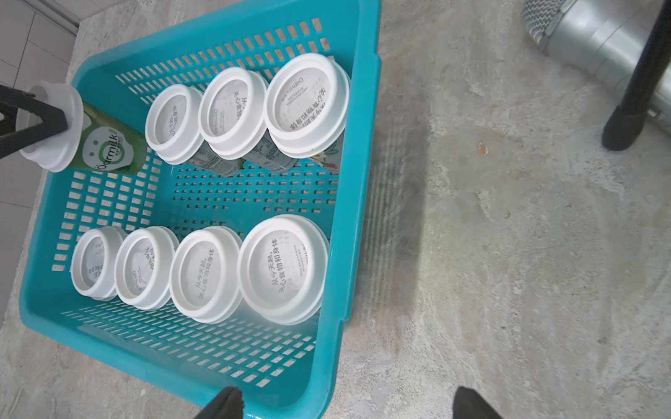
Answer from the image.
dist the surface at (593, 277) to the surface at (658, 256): 36 mm.
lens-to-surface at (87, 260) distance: 306 mm.
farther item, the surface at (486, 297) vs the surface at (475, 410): The surface at (486, 297).
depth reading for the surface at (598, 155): 195 mm.
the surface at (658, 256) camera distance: 167 mm.
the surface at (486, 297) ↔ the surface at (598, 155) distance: 122 mm.
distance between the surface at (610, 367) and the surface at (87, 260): 461 mm.
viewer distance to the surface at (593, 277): 178 mm.
